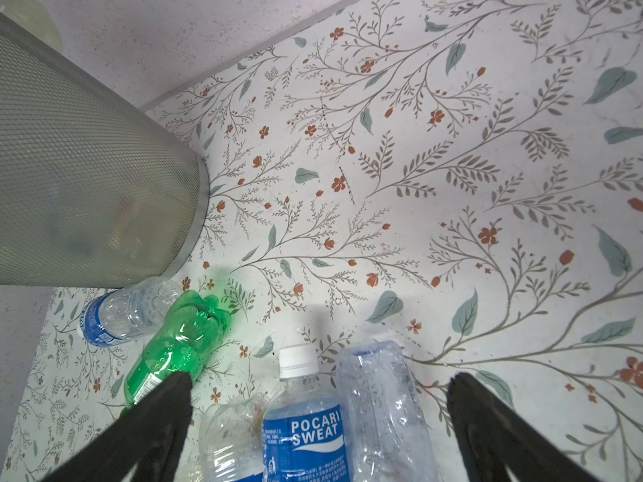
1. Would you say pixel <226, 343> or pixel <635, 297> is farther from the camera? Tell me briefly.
pixel <226, 343>
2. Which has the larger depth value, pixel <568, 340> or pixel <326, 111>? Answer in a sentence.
It's pixel <326, 111>.
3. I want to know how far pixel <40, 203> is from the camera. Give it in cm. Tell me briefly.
Roughly 23.2 centimetres.
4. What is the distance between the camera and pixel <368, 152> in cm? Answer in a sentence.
It's about 27.8 centimetres away.
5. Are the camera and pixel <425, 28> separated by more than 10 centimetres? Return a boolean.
True
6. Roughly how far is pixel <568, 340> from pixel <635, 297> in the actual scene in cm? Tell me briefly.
~4.4 centimetres
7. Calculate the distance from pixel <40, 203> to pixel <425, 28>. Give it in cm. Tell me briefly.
About 39.8 centimetres, straight-line.
